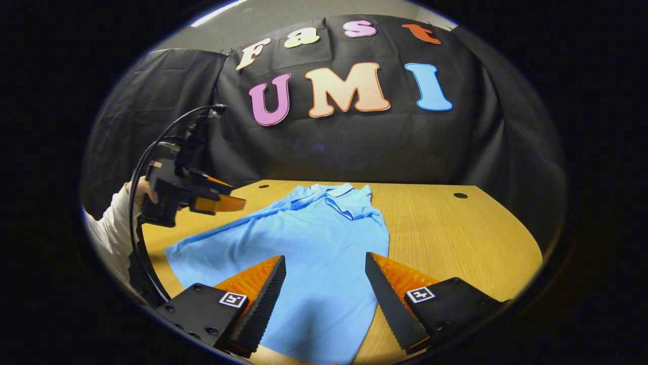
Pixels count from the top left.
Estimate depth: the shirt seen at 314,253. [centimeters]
Around 27.8 cm.
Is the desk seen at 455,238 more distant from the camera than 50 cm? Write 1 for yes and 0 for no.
0
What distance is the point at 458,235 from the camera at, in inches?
Around 9.9 in.
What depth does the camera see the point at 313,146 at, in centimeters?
Around 73.0 cm.
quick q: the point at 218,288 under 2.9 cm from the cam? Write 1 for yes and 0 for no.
0
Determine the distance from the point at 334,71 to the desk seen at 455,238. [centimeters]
Around 85.1 cm.
